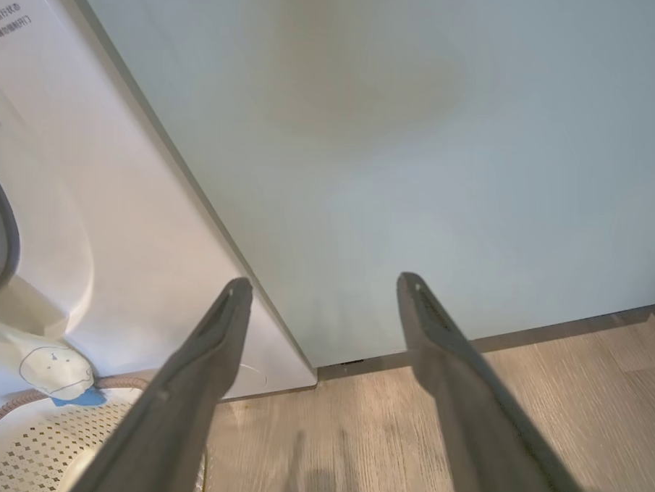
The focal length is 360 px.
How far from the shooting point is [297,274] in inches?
12.34

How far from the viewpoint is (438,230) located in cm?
28.8

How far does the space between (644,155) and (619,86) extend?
0.072 metres

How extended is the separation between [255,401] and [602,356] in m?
0.479

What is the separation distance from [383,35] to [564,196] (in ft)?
0.636

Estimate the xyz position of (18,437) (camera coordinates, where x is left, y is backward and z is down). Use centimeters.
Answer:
(42.5, -46.1, 26.3)

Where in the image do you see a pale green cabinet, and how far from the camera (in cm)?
(442, 125), 22.3 cm

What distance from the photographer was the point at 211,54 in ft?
0.603

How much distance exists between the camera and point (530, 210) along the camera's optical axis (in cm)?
28.0

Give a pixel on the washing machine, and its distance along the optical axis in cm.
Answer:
(103,161), 22.4 cm

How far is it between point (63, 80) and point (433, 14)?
203 mm

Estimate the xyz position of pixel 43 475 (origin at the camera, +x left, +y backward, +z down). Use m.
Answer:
(0.402, -0.474, 0.325)

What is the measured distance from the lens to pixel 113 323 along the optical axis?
352 millimetres

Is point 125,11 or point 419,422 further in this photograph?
point 419,422

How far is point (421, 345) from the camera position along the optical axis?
0.086 metres

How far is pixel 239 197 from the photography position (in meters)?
0.251

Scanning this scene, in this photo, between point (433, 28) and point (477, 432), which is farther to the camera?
point (433, 28)

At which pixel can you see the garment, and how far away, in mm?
[8,329], 350 mm

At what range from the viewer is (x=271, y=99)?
0.666 ft

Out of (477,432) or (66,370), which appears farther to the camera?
(66,370)
